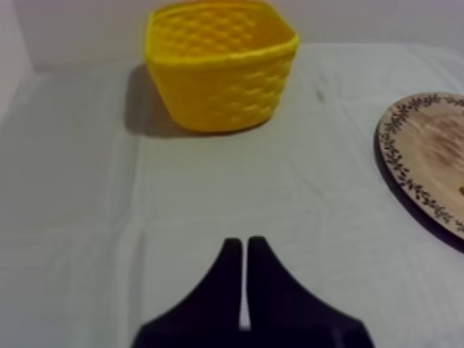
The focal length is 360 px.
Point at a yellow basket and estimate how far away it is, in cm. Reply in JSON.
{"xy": [220, 44], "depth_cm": 58.9}
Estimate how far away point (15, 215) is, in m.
0.370
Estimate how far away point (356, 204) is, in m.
0.371
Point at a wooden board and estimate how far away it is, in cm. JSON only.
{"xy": [437, 126], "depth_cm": 46.5}
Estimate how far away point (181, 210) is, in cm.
37.2
